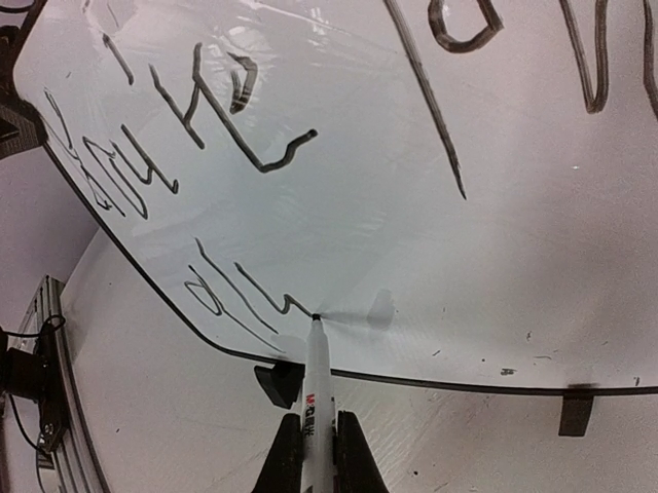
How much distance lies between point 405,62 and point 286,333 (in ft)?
0.435

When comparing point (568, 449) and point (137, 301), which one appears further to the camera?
point (137, 301)

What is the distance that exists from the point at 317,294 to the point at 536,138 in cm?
9.2

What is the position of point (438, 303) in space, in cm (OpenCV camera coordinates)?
(3.8, 1.8, 10.9)

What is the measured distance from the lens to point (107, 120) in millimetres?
106

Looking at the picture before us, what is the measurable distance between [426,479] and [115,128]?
209mm

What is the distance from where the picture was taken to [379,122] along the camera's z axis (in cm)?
7.4

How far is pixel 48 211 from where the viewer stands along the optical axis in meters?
0.436

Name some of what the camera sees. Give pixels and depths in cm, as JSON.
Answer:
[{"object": "white marker", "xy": [318, 395], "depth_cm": 10.2}]

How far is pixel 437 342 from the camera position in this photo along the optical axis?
0.407 ft

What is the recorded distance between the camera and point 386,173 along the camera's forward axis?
83mm

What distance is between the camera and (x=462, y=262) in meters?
0.093

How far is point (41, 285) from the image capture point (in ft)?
1.560

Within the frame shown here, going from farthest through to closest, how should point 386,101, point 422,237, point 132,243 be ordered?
point 132,243
point 422,237
point 386,101

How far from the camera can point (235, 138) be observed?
9.2cm

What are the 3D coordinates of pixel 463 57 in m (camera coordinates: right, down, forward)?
(0.027, -0.036, 0.057)

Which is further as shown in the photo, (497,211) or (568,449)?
(568,449)

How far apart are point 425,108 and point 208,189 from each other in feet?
0.244
